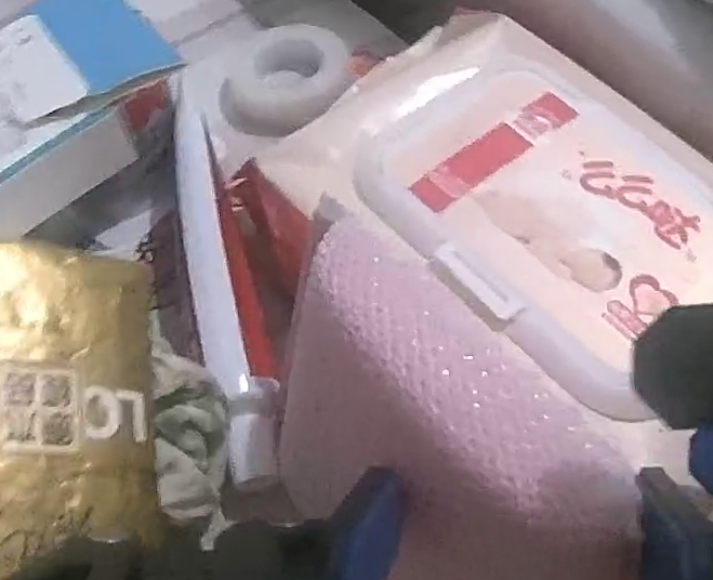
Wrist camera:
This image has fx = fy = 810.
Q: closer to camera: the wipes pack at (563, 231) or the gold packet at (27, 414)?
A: gold packet
